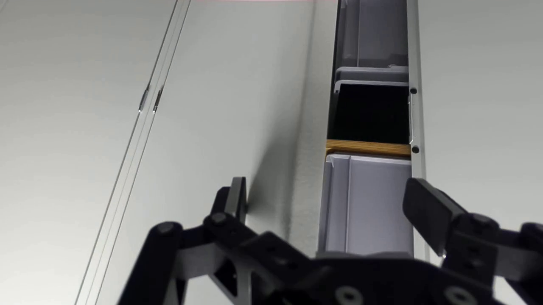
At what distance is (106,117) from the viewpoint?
0.756m

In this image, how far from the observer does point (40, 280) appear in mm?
629

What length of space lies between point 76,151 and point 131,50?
1.045 feet

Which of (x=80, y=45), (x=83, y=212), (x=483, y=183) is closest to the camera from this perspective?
(x=483, y=183)

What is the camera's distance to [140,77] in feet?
2.580

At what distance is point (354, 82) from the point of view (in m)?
0.772

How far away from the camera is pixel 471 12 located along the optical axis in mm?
722

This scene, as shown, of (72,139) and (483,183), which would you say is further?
(72,139)

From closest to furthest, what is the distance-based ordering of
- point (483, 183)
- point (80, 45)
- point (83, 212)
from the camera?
point (483, 183) < point (83, 212) < point (80, 45)

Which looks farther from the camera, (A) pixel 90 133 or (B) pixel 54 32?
(B) pixel 54 32

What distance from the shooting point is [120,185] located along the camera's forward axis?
2.235ft

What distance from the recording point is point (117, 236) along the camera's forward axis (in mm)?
636

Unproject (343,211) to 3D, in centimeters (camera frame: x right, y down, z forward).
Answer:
(16.8, 13.1, 63.9)

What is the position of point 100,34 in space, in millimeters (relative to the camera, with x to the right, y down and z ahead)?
(-499, -351, 869)

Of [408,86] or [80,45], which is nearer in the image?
[408,86]

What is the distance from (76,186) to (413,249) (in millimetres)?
767

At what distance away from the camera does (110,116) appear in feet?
2.479

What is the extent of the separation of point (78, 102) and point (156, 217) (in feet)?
1.366

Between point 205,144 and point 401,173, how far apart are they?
0.450 m

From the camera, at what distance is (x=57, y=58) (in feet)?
2.816

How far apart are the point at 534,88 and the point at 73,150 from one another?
1077 millimetres

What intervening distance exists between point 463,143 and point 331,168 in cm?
27.4

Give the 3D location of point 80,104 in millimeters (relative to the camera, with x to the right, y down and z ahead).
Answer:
(-503, -128, 783)
